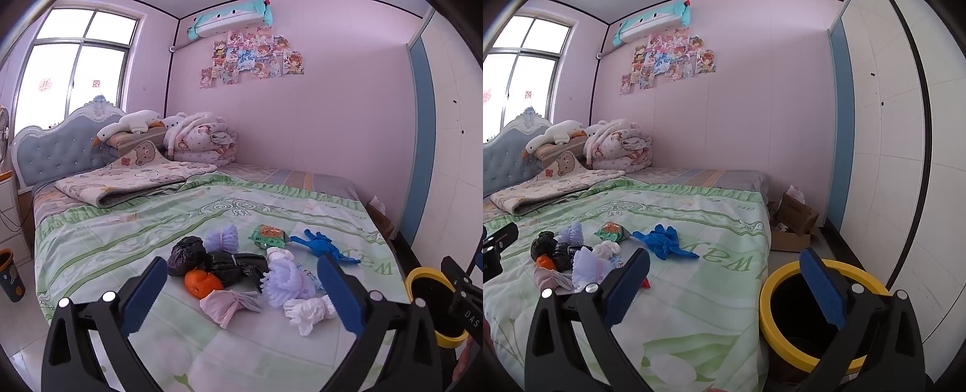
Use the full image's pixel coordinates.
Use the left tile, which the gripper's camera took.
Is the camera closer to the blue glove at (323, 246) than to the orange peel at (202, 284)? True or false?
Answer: false
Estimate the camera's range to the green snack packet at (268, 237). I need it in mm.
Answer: Around 388 mm.
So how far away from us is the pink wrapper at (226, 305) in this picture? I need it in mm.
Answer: Close to 205 mm.
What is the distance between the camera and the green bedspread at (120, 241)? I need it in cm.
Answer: Around 35.7 cm.
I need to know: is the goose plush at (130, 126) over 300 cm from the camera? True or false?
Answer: false
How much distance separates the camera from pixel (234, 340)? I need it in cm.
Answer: Approximately 17.9 cm.
